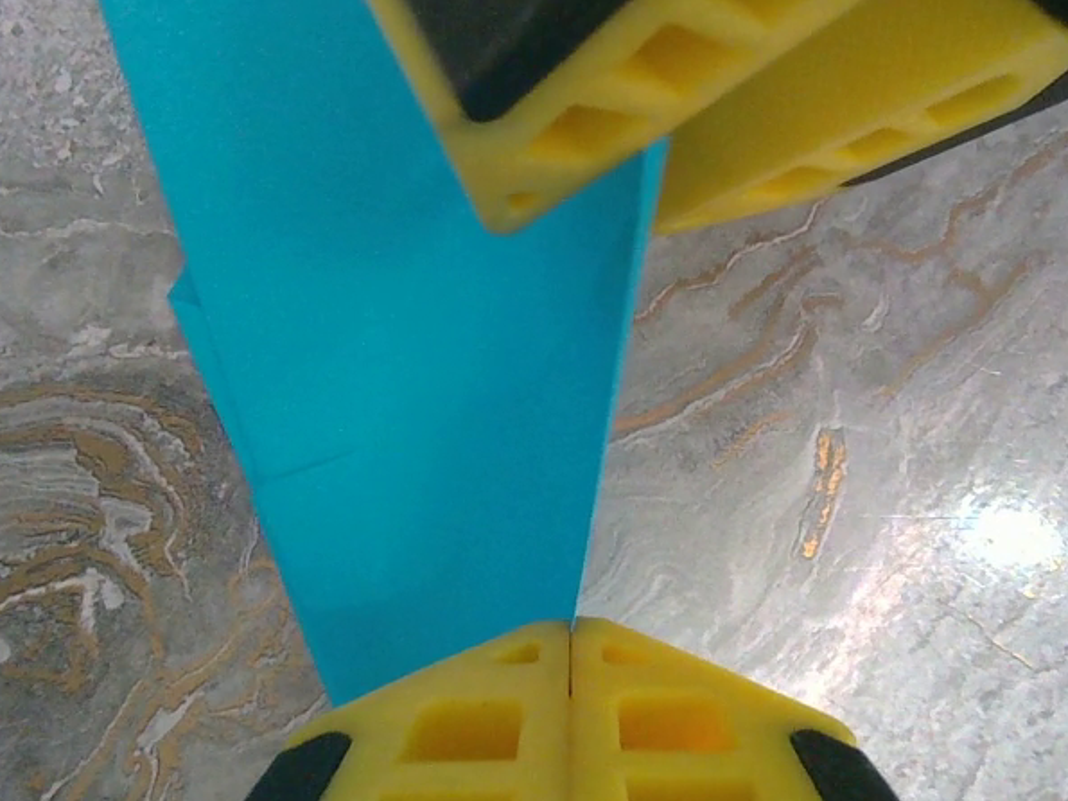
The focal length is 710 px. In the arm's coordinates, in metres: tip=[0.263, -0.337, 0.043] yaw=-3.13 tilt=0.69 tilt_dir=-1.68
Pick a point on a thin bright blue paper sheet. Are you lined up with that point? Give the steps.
Thin bright blue paper sheet: at (410, 367)
Where the gripper would land if it went straight down: (551, 641)
Gap right in the picture ≈ -0.024 m
Gap up in the picture ≈ 0.045 m
Picture right, in the arm's axes = (cos(yaw), sin(yaw)) = (cos(-3.13), sin(-3.13)) = (-1.000, -0.012)
Picture up, in the arm's axes = (-sin(yaw), cos(yaw)) = (0.012, -1.000)
Move = gap right * picture right + gap up * picture up = -0.024 * (-1.000, -0.012) + 0.045 * (0.012, -1.000) = (0.025, -0.045) m
New position = tip + move = (0.263, -0.337) + (0.025, -0.045) = (0.288, -0.382) m
Length of the move = sqrt(0.025^2 + (-0.045)^2) = 0.051 m
Lined up (within 0.02 m)? 0.051 >= 0.02, so no
